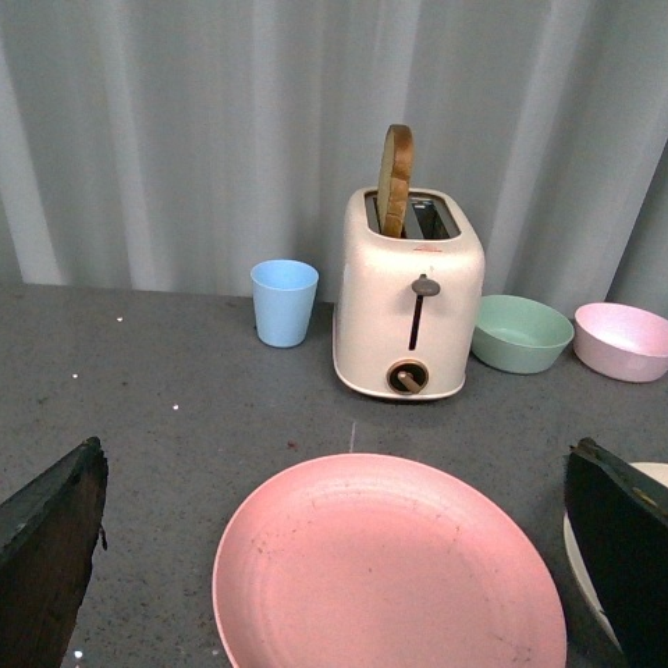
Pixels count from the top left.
1. Please report the left/right offset of the pink plate at (359, 560) from the gripper. Use centimetres.
4.8 right
2. How much more forward travel do the fingers need to be level with the pink plate at (359, 560) in centimetres? Leave out the unit.
19.6
3. Looking through the gripper camera, what's the vertical distance between the gripper's aim line and the pink plate at (359, 560) in centimetres?
27.5 down
